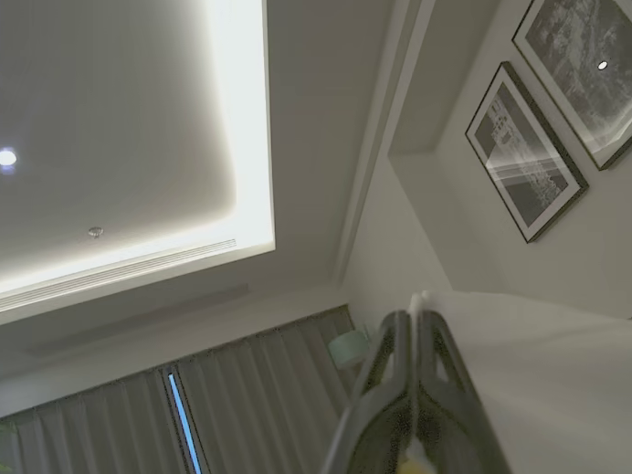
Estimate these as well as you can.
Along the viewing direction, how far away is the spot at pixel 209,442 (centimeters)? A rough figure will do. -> Around 333 cm
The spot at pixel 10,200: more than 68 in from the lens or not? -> Yes
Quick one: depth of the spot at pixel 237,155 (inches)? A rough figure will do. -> Around 103 in
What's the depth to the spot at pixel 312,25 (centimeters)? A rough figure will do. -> Around 188 cm
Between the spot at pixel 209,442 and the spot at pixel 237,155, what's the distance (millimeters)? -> Around 2104 mm
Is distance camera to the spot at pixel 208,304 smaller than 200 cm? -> No
